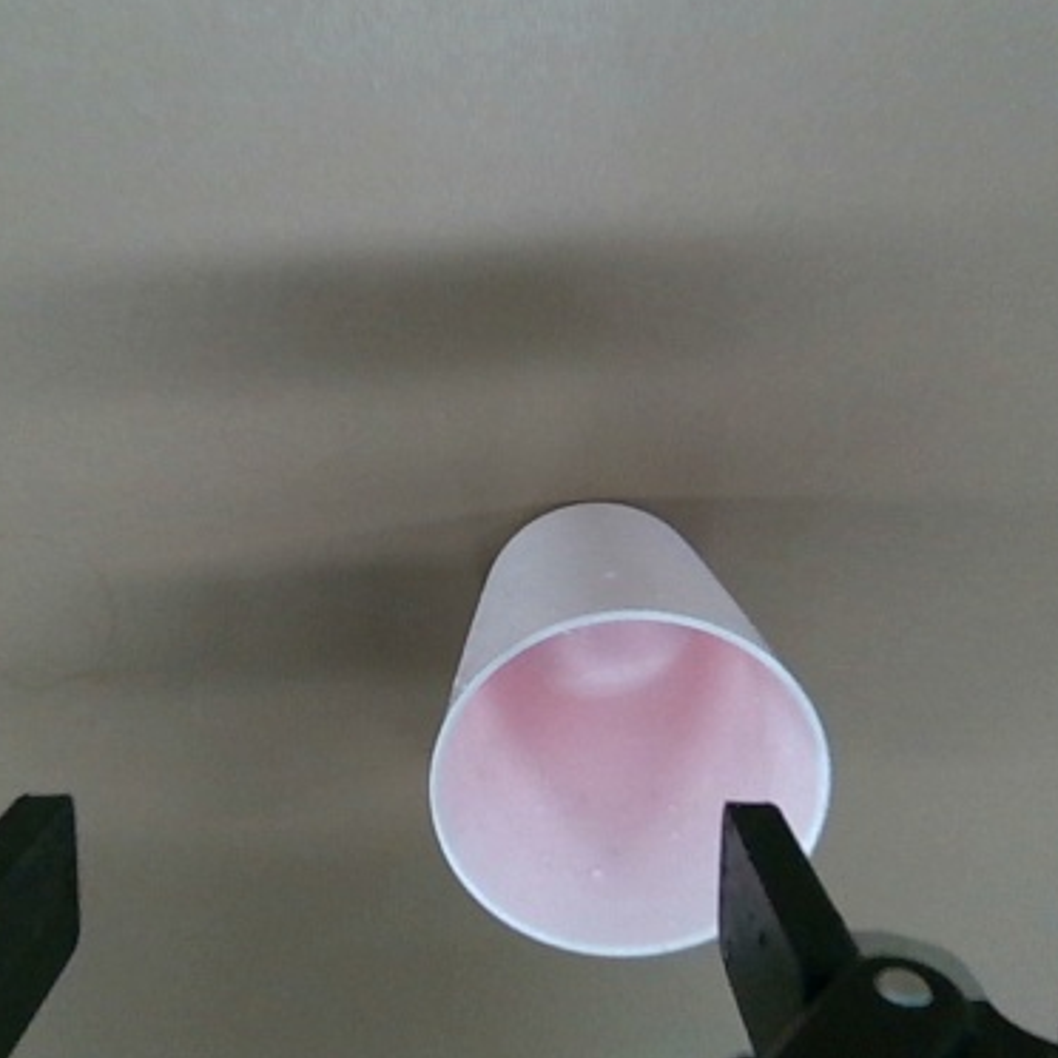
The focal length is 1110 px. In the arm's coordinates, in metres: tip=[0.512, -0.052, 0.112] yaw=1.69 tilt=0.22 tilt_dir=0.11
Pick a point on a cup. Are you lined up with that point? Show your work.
Cup: at (624, 703)
Where the gripper would land: (431, 512)
Offset right in the picture ≈ 0.049 m
Offset up in the picture ≈ -0.053 m
Picture right, in the arm's axes = (cos(yaw), sin(yaw)) = (cos(1.69), sin(1.69)) = (-0.119, 0.993)
Picture up, in the arm's axes = (-sin(yaw), cos(yaw)) = (-0.993, -0.119)
Move = offset right × picture right + offset up × picture up = 0.049 × (-0.119, 0.993) + (-0.053) × (-0.993, -0.119) = (0.047, 0.055) m
Target = tip + move = (0.512, -0.052) + (0.047, 0.055) = (0.559, 0.003) m
Length of the move = √(0.047² + 0.055²) = 0.072 m
Lined up (within 0.02 m)? 0.072 ≥ 0.02, so no
